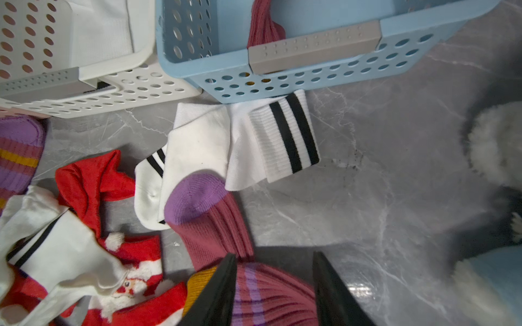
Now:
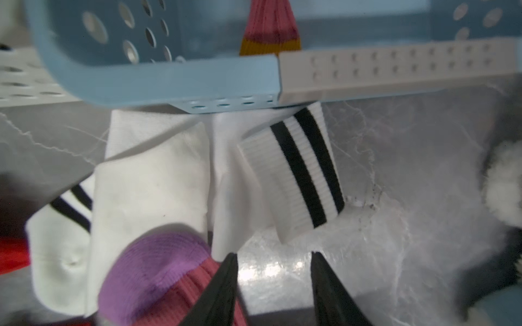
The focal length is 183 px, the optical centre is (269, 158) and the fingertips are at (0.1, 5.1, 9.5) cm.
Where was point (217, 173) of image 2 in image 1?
[233, 138]
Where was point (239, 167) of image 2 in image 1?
[246, 134]
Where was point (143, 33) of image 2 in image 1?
[197, 43]
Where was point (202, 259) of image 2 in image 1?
[224, 195]
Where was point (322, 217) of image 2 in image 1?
[298, 164]
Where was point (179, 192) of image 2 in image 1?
[210, 147]
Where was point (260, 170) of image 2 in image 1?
[258, 130]
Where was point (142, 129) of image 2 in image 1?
[192, 113]
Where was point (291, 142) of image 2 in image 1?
[281, 113]
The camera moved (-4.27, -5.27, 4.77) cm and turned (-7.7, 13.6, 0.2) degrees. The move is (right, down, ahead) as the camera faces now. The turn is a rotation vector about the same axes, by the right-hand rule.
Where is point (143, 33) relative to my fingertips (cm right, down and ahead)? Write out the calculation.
Match in image 1: (197, 43)
Lens distortion: small, but non-square pixels can throw off triangulation
Estimated depth ≈ 8.6 cm
Right of the camera ≈ -5.9 cm
Down from the camera ≈ -5.5 cm
Offset = (right, down, depth) − fingertips = (-5.9, -5.5, 8.6) − (0.1, 5.1, 9.5) = (-6.0, -10.6, -0.9) cm
If I closed now, would that point be between the fingertips? no
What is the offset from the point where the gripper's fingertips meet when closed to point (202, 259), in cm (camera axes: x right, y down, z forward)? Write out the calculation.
Match in image 1: (224, 195)
Lens distortion: small
Corrected for the turn = (224, 195) rotated by (7.7, -13.6, -0.2) degrees = (176, 172)
Shift in y = 172 − 259 = -87 px
Pixels from centre = 172 − 158 = 14 px
Depth = (focal length × move down − pixels from centre × move ahead) ÷ shift = (183 × (-5.27) − 14 × 4.77) ÷ (-87) = (-964.41 − 66.78) ÷ (-87) = -1031.19 ÷ (-87) = 11.9 cm
Right of the camera ≈ -4.3 cm
Down from the camera ≈ 6.2 cm
Offset = (right, down, depth) − fingertips = (-4.3, 6.2, 11.9) − (0.1, 5.1, 9.5) = (-4.4, 1.1, 2.4) cm
If I closed now, would that point be between the fingertips? no
